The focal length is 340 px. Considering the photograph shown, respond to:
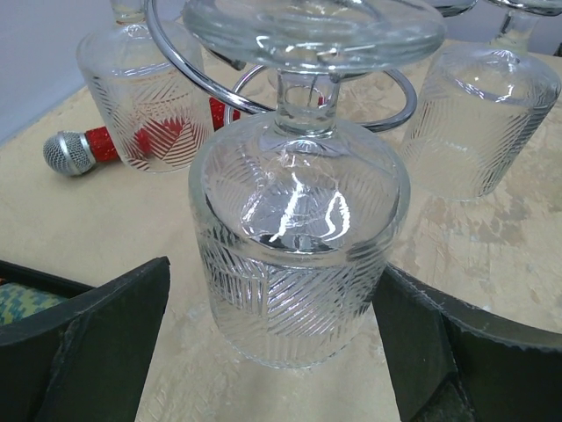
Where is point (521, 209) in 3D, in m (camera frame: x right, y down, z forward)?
(0.254, -0.004, 0.367)

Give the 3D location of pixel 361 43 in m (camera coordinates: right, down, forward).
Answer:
(0.015, -0.035, 0.070)

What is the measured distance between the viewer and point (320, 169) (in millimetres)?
93

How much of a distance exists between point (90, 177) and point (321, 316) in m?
0.387

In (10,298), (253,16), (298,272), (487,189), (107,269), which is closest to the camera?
(253,16)

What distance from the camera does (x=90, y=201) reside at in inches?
14.89

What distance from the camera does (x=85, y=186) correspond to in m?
0.393

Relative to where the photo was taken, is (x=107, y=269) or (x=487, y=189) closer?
(x=487, y=189)

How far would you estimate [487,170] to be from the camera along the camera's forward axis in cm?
21.1

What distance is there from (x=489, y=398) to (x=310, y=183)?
6.1 cm

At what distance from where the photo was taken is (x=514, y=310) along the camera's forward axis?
0.296 metres

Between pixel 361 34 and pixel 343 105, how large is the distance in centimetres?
44.0

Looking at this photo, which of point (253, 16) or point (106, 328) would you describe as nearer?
point (253, 16)

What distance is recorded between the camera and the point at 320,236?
90 millimetres

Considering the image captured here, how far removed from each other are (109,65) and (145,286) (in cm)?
11.9

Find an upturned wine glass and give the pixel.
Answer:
[299, 237]

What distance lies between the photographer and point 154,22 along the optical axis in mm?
143

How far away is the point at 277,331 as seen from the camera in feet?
0.376
